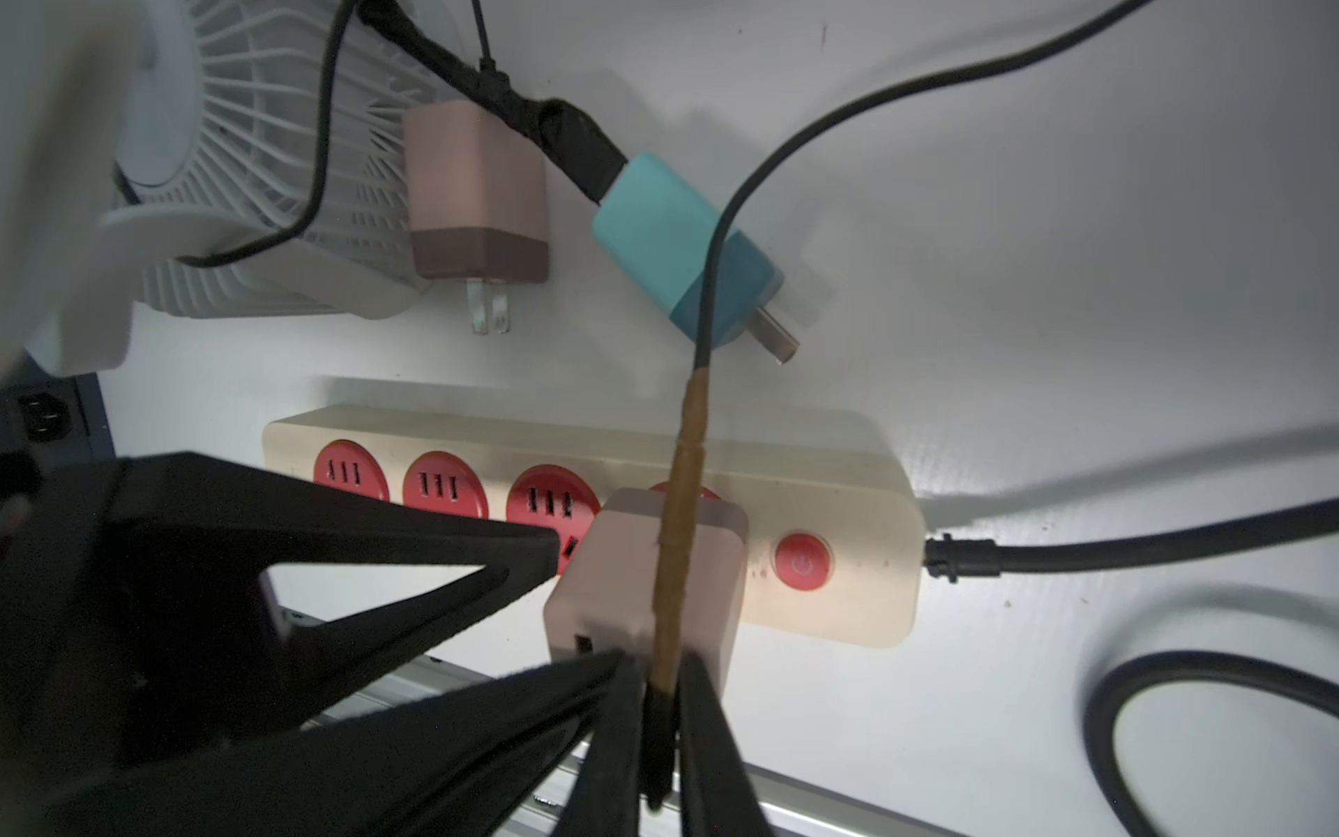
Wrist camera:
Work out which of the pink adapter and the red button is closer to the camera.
The pink adapter is closest.
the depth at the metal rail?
Estimated at 0.184 meters.
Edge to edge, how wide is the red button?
0.017 meters wide.
